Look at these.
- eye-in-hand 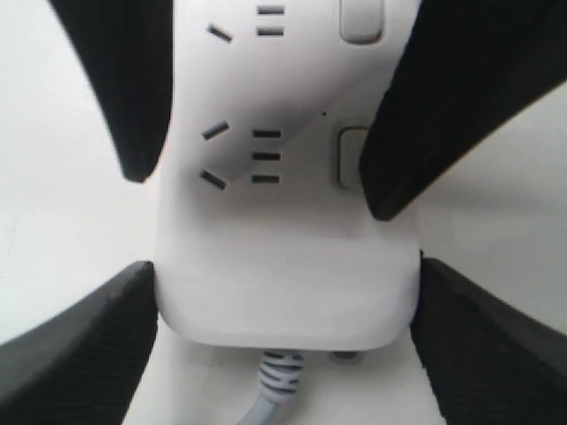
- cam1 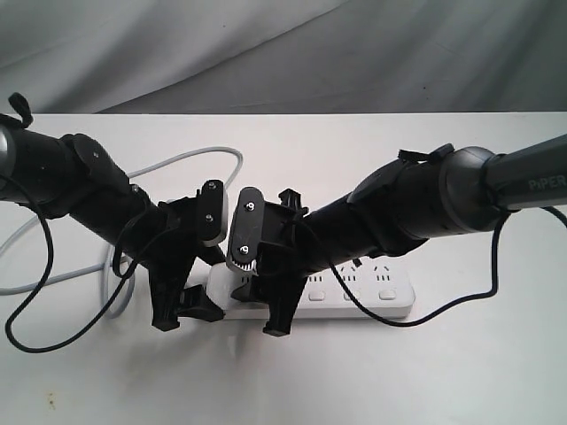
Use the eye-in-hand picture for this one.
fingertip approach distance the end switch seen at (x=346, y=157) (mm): 9
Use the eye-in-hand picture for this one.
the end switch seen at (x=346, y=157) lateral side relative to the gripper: right
